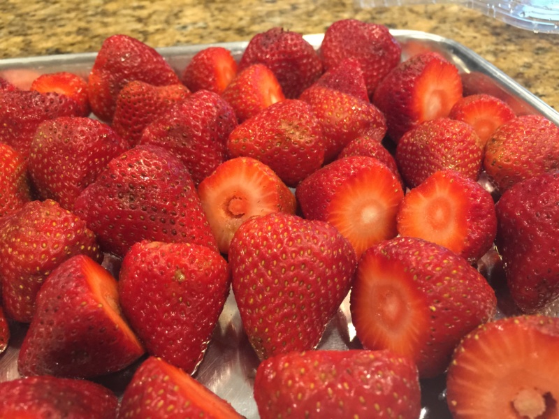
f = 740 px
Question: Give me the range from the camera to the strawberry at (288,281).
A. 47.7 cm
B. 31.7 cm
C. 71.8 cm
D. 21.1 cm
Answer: D.

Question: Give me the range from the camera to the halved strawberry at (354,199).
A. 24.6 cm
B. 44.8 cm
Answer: A.

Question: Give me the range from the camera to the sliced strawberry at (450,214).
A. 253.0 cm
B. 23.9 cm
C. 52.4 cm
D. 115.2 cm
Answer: B.

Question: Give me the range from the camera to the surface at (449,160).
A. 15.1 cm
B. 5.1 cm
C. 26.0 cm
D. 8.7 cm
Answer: C.

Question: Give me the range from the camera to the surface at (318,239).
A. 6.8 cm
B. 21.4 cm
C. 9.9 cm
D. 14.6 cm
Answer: B.

